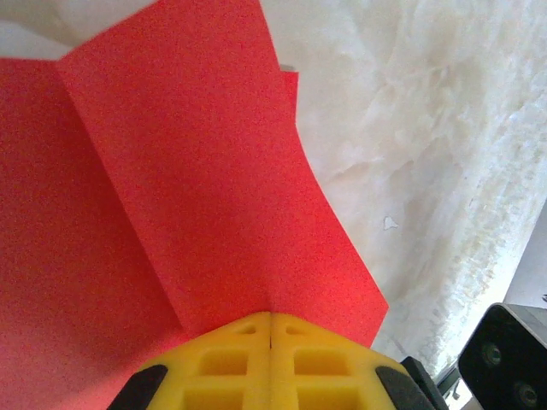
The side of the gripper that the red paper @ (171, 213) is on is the left.
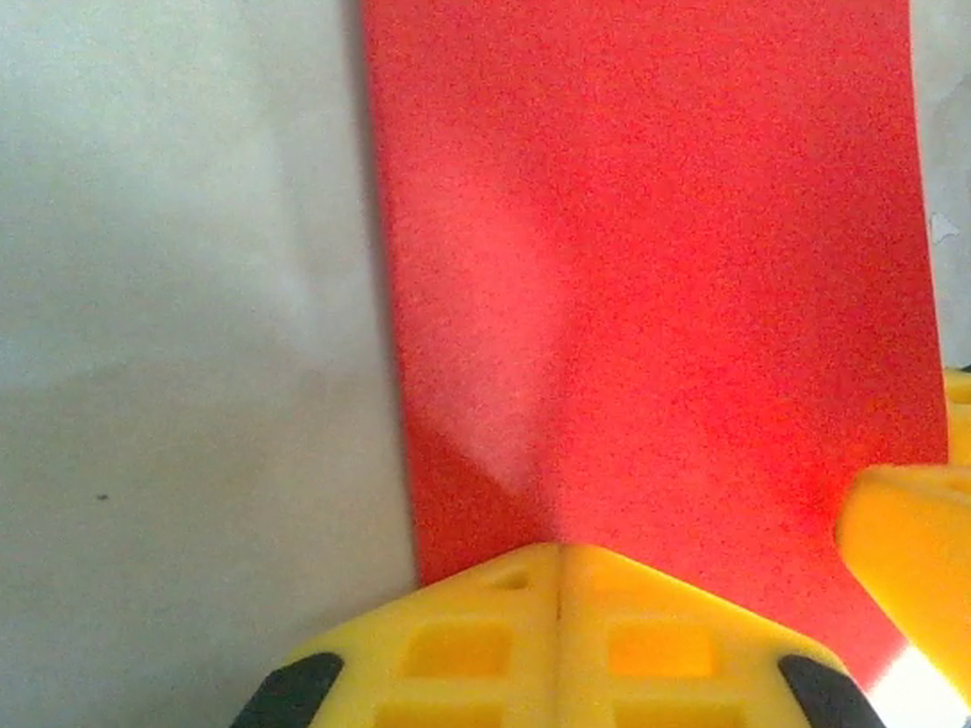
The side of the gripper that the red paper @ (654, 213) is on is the right.
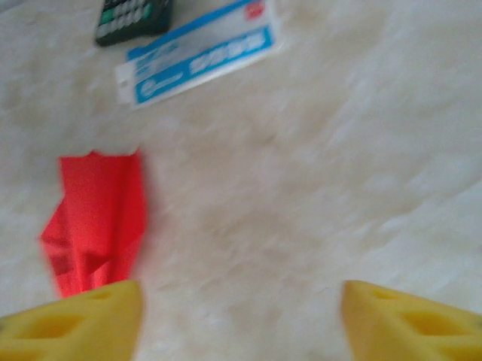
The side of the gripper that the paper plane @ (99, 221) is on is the left.
